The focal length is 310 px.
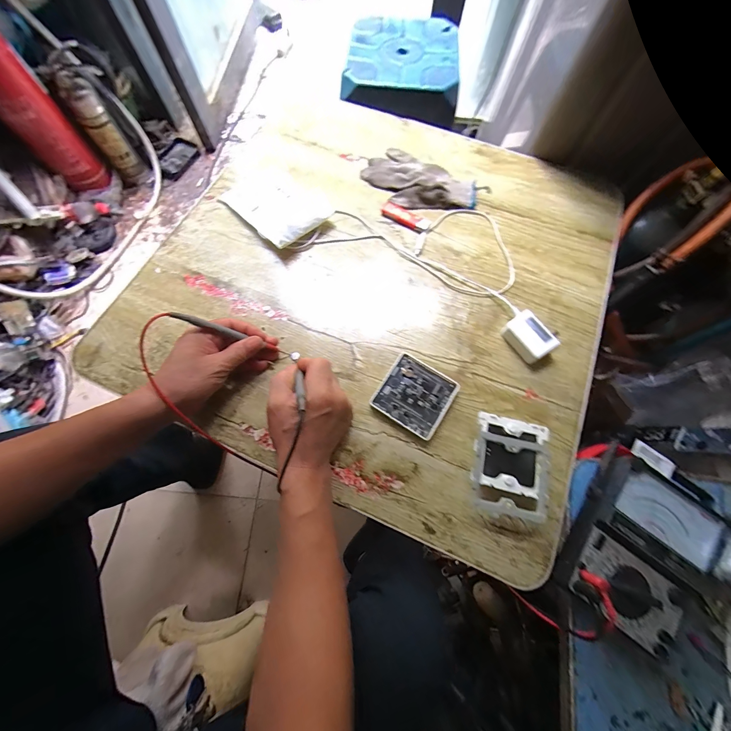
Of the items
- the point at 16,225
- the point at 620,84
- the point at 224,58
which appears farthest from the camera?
the point at 224,58

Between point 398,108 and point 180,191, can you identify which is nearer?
point 398,108

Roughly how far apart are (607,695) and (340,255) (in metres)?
0.62

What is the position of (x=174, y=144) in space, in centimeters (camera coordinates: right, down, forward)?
(-73.8, -85.4, 119.6)

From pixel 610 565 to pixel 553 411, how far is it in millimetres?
170

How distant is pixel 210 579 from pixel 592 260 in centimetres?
103.6

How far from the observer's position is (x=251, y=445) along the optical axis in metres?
0.39

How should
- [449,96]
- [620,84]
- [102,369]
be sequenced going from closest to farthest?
[102,369] → [620,84] → [449,96]

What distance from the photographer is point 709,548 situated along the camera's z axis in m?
0.33

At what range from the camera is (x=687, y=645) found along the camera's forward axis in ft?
1.12

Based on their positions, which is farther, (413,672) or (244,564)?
(244,564)

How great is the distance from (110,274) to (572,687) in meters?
1.40

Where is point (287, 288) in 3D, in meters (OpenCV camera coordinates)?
(-0.118, -0.117, 0.468)

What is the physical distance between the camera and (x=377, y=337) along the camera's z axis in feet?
1.44

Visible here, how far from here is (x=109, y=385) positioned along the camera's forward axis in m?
0.42

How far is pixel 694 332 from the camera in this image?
50.7 cm

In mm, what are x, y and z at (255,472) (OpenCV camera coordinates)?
(-289, 281, 813)

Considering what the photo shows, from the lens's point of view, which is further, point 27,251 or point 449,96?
point 27,251

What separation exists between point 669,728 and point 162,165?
5.506 ft

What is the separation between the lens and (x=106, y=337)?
1.436 feet

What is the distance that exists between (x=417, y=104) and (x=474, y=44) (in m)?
0.59

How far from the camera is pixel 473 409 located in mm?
405

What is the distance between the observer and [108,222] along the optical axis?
1051 mm
